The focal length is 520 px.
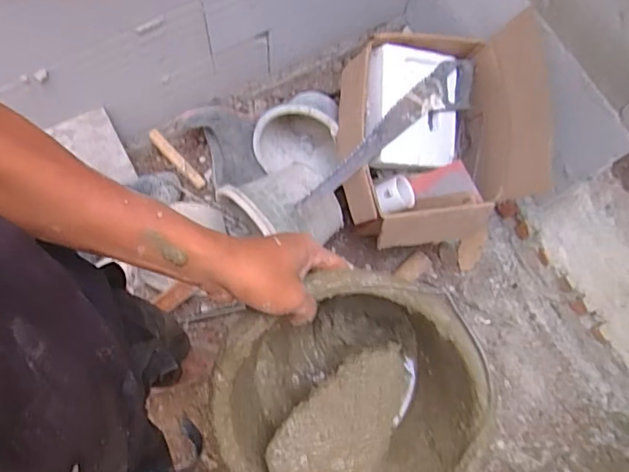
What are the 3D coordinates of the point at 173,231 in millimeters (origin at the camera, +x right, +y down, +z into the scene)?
(-105, -3, 378)

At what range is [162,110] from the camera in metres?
1.306

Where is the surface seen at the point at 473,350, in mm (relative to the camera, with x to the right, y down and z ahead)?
(139, 100, 459)

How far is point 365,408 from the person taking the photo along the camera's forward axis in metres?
0.474

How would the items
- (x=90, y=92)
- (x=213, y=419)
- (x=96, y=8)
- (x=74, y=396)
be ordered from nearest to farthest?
1. (x=74, y=396)
2. (x=213, y=419)
3. (x=96, y=8)
4. (x=90, y=92)

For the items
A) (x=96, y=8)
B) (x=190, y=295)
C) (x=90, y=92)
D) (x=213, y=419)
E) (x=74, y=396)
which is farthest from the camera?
(x=190, y=295)

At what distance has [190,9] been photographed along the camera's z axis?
3.391ft

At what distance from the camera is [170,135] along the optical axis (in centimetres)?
137.9

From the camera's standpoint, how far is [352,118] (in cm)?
119.0

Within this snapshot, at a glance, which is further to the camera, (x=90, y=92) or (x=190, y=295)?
(x=190, y=295)

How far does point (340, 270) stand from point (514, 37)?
89.0 cm

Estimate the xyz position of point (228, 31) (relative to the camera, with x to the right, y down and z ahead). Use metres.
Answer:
(-0.195, -0.459, 1.160)

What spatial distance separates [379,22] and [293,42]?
26.5 cm

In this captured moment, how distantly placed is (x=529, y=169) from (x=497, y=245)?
0.275m

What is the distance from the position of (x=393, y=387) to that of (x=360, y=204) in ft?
2.239

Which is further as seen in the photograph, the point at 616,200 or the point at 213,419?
the point at 616,200

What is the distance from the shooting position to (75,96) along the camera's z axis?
3.530ft

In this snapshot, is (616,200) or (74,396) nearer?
(74,396)

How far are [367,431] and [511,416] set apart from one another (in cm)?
100.2

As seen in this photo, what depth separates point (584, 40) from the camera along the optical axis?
3.277 ft

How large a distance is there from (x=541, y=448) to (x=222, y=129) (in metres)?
1.121

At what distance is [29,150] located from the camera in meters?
0.339

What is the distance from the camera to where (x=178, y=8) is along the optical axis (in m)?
1.015
